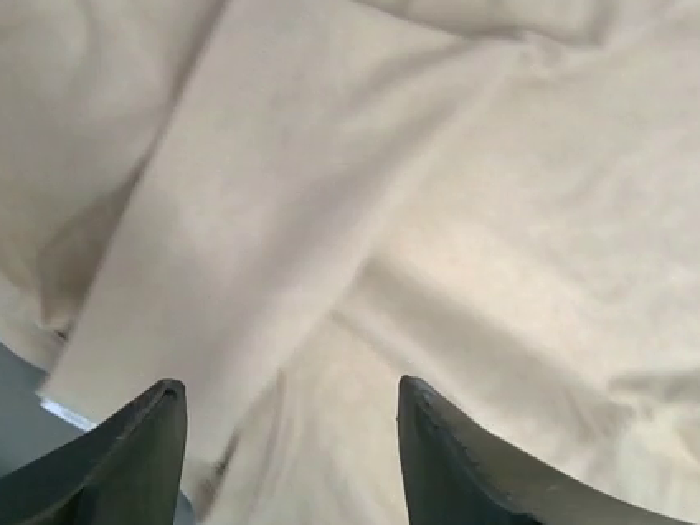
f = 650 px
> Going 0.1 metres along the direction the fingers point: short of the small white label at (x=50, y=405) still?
No
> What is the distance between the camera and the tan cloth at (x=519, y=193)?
The camera is 0.250 metres from the tan cloth at (x=519, y=193).
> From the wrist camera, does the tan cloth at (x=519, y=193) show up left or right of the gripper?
My answer: right.
